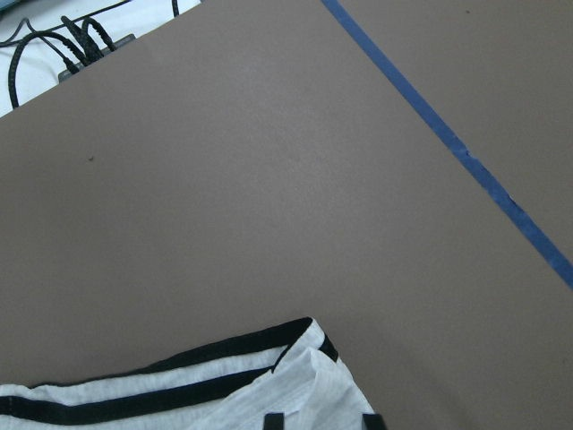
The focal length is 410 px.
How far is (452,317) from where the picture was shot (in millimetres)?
235

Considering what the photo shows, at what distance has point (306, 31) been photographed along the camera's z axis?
1.039 ft

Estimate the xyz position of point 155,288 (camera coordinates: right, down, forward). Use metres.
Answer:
(-0.083, 0.047, 0.260)

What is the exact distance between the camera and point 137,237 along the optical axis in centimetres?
27.4

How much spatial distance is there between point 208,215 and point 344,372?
129 mm

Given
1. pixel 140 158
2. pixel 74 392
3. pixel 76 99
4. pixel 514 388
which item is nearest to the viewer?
pixel 514 388

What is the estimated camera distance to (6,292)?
271mm

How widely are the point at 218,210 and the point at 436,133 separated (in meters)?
0.153

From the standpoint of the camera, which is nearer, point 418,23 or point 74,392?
point 74,392

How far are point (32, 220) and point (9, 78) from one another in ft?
0.469

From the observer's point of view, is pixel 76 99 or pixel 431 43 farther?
pixel 76 99

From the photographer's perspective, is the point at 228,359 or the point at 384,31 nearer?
the point at 228,359

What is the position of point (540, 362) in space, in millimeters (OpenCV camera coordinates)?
(136, 80, 222)

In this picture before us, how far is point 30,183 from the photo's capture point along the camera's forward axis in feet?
0.979

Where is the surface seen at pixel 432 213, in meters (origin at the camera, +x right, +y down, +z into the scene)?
(0.090, 0.000, 0.257)

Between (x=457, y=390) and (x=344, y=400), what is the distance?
0.063m

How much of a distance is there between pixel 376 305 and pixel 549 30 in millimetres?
233

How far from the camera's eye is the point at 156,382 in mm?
238

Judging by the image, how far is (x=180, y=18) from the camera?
1.104ft

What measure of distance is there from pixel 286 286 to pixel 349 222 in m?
0.056

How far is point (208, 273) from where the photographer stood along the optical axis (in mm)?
259

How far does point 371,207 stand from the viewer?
26.3 cm

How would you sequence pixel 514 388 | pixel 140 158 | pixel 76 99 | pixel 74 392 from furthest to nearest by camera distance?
pixel 76 99 → pixel 140 158 → pixel 74 392 → pixel 514 388
